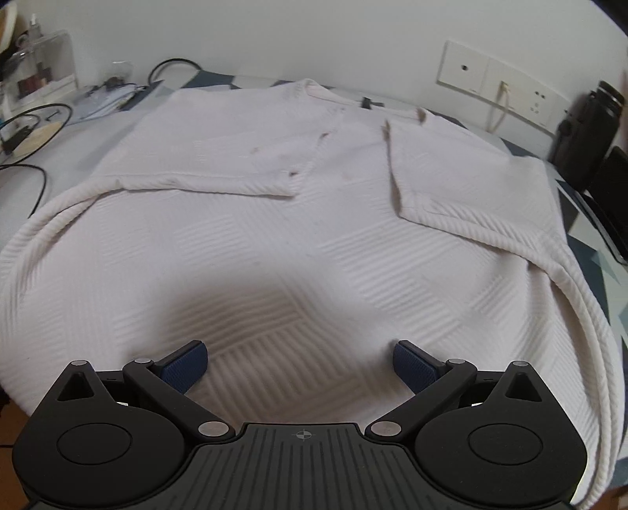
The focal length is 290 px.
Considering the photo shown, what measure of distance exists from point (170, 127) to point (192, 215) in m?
0.182

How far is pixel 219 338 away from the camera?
16.4cm

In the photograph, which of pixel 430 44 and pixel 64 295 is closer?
pixel 64 295

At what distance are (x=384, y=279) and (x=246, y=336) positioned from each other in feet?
0.331

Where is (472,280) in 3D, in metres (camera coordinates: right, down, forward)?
(0.135, 0.011, 0.204)

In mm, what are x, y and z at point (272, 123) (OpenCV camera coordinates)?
(-35, -178, 337)

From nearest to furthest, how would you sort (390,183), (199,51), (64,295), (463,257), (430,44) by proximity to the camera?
(64,295)
(463,257)
(390,183)
(430,44)
(199,51)

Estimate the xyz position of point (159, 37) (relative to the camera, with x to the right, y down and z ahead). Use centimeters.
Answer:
(-32.5, -52.9, 46.8)

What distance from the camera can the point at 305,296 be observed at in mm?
187

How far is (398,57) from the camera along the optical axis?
0.424 meters

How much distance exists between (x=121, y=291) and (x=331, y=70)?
0.531 metres

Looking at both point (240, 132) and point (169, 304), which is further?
point (240, 132)

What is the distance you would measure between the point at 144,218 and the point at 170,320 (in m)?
0.107

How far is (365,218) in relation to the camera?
24.0cm

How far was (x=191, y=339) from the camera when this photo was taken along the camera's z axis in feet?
0.532

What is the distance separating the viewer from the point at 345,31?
1.351 ft

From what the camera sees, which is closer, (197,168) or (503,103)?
(197,168)

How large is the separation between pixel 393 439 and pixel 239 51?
661 mm

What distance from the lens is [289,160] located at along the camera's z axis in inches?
11.18

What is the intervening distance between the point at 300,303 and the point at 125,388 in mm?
121

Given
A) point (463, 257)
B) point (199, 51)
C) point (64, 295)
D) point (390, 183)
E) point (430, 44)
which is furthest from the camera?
point (199, 51)

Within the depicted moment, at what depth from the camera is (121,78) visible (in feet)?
1.811

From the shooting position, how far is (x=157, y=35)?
46.3 centimetres
